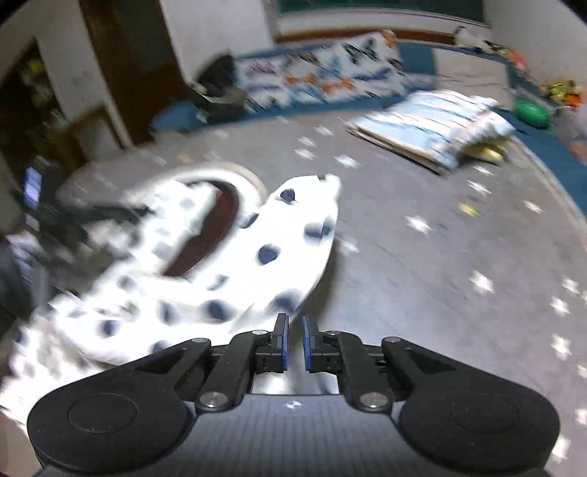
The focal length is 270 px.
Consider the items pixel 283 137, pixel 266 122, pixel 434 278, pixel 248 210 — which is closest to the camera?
pixel 434 278

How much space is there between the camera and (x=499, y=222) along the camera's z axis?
0.258 m

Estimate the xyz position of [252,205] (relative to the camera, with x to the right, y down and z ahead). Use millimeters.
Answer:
(-53, -66, 352)

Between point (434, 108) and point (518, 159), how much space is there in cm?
18.0

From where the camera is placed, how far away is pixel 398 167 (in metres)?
0.354

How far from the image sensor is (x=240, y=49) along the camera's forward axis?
5.359 ft

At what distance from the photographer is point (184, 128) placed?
1.306 m

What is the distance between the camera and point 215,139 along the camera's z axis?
53.5 centimetres

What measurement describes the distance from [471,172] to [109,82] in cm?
301.6

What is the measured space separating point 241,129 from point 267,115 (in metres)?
1.068

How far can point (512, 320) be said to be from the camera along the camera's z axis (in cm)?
18.2

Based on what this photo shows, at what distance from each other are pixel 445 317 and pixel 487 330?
0.140 ft

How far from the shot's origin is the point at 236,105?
1435 mm

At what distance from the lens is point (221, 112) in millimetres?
1403

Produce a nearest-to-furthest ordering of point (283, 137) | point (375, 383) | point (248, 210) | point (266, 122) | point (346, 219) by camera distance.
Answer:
point (375, 383) → point (346, 219) → point (248, 210) → point (283, 137) → point (266, 122)

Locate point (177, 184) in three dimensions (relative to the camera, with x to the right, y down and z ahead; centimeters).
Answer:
(-20.1, -12.3, 43.1)

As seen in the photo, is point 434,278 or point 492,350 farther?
point 434,278

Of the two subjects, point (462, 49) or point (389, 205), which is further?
point (462, 49)

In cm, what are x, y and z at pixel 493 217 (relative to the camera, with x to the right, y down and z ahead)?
(24.3, -4.7, 26.3)

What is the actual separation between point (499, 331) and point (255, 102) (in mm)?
1765

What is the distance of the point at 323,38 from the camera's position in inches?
66.43

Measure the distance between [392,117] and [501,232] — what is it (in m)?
0.265

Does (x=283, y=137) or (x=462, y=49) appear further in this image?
(x=462, y=49)
